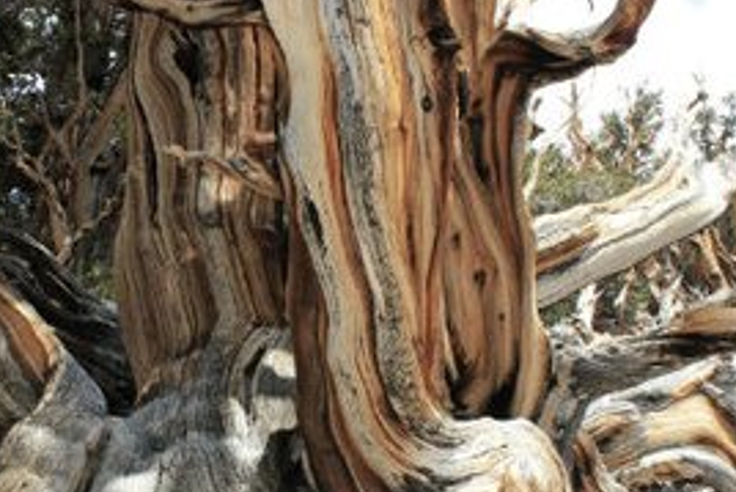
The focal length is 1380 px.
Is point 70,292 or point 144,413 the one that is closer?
point 144,413

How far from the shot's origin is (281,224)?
512 centimetres

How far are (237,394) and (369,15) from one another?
157 centimetres

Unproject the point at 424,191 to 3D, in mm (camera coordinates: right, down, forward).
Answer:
(166, -162, 4184)

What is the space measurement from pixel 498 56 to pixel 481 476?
4.59 ft

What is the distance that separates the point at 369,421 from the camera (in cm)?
402

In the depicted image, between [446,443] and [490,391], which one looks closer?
[446,443]

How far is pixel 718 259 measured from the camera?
9.90 meters

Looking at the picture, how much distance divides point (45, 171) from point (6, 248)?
1.77m

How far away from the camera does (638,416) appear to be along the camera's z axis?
720 cm

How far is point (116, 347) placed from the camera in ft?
19.3

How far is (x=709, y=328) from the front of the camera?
18.3 feet

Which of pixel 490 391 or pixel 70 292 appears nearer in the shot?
pixel 490 391

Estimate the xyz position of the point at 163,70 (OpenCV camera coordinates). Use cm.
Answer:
(-83, -71, 561)

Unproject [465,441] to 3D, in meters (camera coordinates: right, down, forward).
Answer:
(0.29, 0.58, 4.12)

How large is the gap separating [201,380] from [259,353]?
24 cm

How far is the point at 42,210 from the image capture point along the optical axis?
7718mm

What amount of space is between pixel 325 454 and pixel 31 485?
96 cm

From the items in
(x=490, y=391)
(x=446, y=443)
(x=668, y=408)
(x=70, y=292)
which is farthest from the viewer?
(x=668, y=408)

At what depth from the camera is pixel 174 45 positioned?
5626 mm

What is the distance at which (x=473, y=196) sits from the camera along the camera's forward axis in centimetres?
469

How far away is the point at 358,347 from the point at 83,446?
1.10m

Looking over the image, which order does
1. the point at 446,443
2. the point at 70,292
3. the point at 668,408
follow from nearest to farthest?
1. the point at 446,443
2. the point at 70,292
3. the point at 668,408
